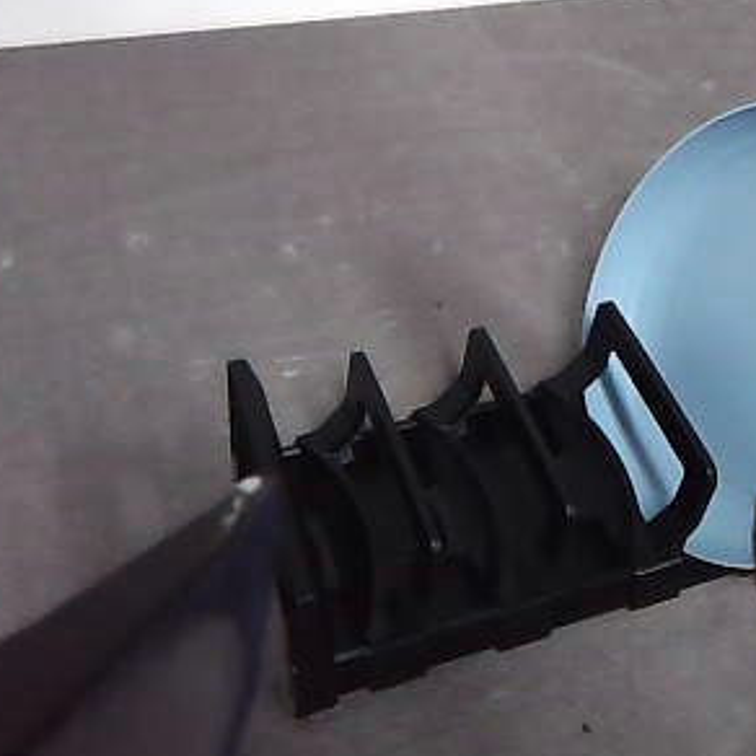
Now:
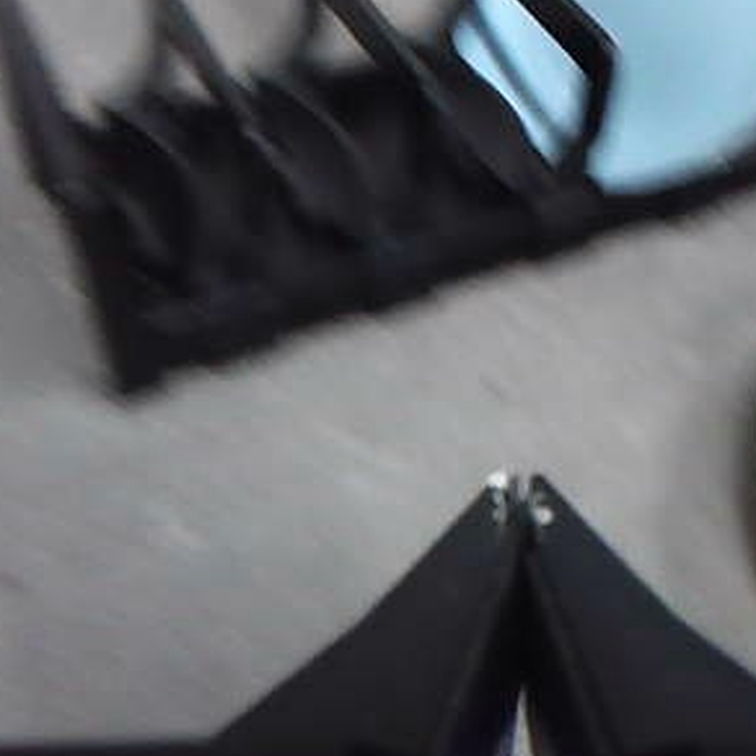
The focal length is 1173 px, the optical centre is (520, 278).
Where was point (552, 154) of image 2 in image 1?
[651, 518]
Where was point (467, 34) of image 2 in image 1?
[595, 389]
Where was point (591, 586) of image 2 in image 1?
on the gripper
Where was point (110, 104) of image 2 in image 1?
[309, 444]
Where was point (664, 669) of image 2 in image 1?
on the gripper
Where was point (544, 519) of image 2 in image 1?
on the gripper
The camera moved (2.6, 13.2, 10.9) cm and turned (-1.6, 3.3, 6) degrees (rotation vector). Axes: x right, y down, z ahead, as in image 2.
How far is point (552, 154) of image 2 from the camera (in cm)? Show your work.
Same point in image 1: (651, 518)
Lens distortion: small
With the camera's turn undone = (651, 518) rotated by (1.6, -3.3, -6) degrees = (605, 472)
Disparity in y = 472 - 154 = 318 px
Pixels from centre = 472 - 278 = 194 px
Depth = (focal length × move down - pixels from centre × move ahead) / disparity = (1173 × 13.2 - 194 × 10.9) / 318 = (15483.6 - 2114.6) / 318 = 13369 / 318 = 42.0 cm
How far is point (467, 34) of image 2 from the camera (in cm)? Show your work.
Same point in image 1: (595, 389)
Lens distortion: small
With the camera's turn undone = (595, 389) rotated by (1.6, -3.3, -6) degrees = (537, 351)
Disparity in y = 351 - 34 = 317 px
Pixels from centre = 351 - 278 = 73 px
Depth = (focal length × move down - pixels from centre × move ahead) / disparity = (1173 × 13.2 - 73 × 10.9) / 317 = (15483.6 - 795.7) / 317 = 14687.9 / 317 = 46.3 cm
